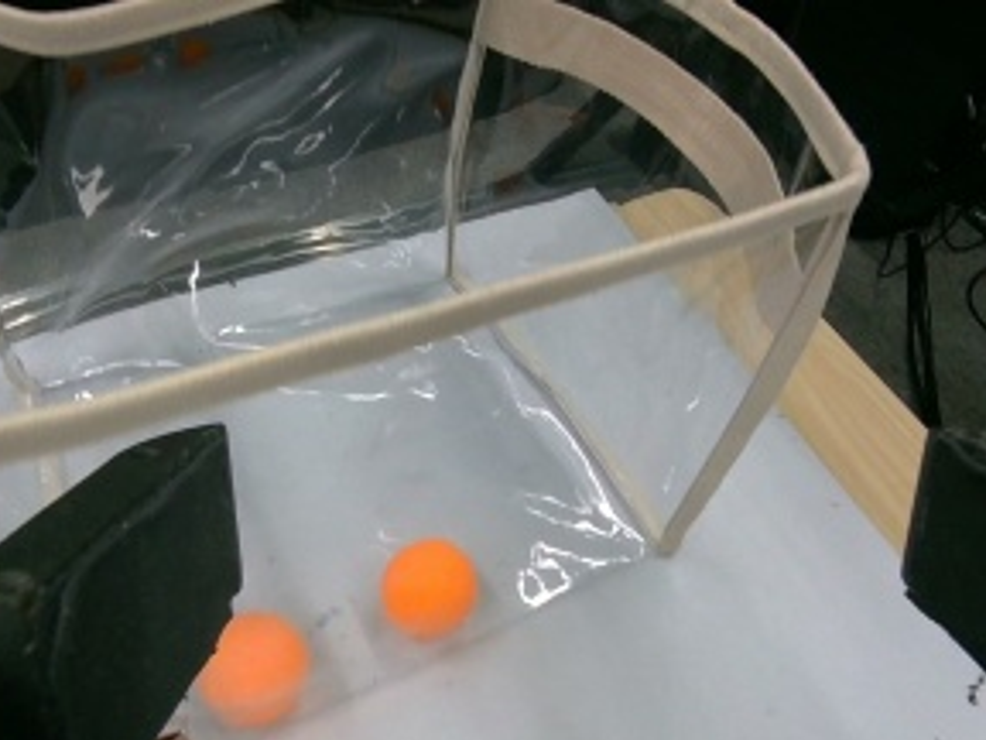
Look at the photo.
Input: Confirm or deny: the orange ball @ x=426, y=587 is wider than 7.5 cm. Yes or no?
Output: no
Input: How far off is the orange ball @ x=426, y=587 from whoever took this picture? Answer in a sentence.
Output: From the lens, the orange ball @ x=426, y=587 is about 30.2 cm away.
